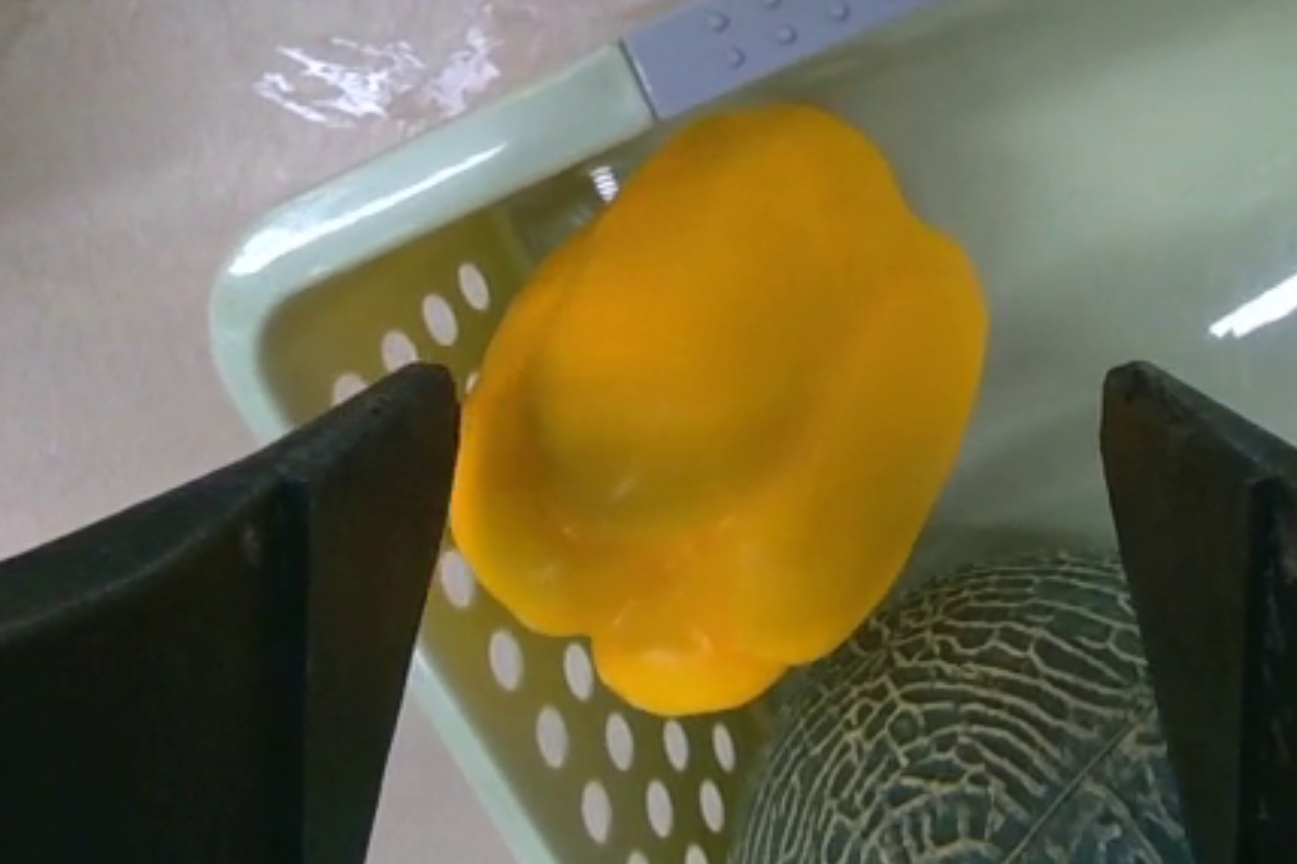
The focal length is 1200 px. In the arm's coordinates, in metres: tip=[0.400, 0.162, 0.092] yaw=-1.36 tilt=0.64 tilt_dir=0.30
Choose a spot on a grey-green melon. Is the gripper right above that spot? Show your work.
Grey-green melon: pixel (959, 810)
Going straight down, the gripper lands at: (779, 382)
Offset right in the picture: about 0.024 m
Offset up in the picture: about -0.056 m
Picture right, in the arm's axes = (cos(yaw), sin(yaw)) = (cos(-1.36), sin(-1.36)) = (0.209, -0.978)
Picture up, in the arm's axes = (-sin(yaw), cos(yaw)) = (0.978, 0.209)
Move = offset right * picture right + offset up * picture up = 0.024 * (0.209, -0.978) + (-0.056) * (0.978, 0.209) = (-0.050, -0.035) m
Target = tip + move = (0.400, 0.162) + (-0.050, -0.035) = (0.350, 0.127) m
Length of the move = sqrt((-0.050)^2 + (-0.035)^2) = 0.061 m
Lined up (within 0.02 m)? 0.061 >= 0.02, so no
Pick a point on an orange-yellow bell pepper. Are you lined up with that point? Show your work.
Orange-yellow bell pepper: pixel (716, 416)
Going straight down, the gripper lands at: (779, 382)
Offset right in the picture: about -0.008 m
Offset up in the picture: about -0.002 m
Picture right, in the arm's axes = (cos(yaw), sin(yaw)) = (cos(-1.36), sin(-1.36)) = (0.209, -0.978)
Picture up, in the arm's axes = (-sin(yaw), cos(yaw)) = (0.978, 0.209)
Move = offset right * picture right + offset up * picture up = -0.008 * (0.209, -0.978) + (-0.002) * (0.978, 0.209) = (-0.004, 0.007) m
Target = tip + move = (0.400, 0.162) + (-0.004, 0.007) = (0.396, 0.169) m
Length of the move = sqrt((-0.004)^2 + 0.007^2) = 0.008 m
Lined up (within 0.02 m)? 0.008 < 0.02, so yes
